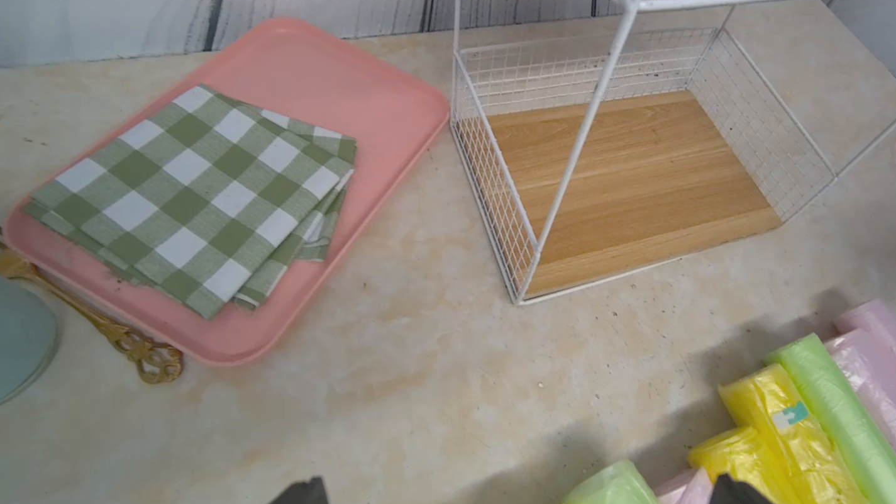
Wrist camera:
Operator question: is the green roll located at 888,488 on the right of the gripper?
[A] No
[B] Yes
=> B
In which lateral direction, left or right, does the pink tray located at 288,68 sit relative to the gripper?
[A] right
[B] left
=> B
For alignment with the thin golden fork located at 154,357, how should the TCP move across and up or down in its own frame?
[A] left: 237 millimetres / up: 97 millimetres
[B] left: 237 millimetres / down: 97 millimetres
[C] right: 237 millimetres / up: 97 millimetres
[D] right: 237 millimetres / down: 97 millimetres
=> B
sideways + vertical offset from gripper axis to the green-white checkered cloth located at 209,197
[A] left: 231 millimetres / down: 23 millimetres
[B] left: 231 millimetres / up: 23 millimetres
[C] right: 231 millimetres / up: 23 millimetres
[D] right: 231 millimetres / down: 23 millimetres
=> A
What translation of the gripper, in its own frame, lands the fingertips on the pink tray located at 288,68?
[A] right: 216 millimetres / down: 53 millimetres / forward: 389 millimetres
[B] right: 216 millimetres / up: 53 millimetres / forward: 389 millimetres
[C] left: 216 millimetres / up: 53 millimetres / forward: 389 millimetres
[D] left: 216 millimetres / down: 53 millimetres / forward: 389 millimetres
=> C
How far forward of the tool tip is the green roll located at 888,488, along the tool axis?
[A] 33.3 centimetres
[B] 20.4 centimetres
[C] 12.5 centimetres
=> C
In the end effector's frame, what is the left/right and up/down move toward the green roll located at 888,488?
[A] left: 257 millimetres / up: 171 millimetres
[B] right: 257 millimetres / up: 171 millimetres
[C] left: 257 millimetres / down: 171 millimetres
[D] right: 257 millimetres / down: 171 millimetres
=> D
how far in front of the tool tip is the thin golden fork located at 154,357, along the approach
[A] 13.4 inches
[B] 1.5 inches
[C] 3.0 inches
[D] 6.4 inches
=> D
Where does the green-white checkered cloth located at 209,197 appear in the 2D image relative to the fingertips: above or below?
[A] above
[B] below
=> A
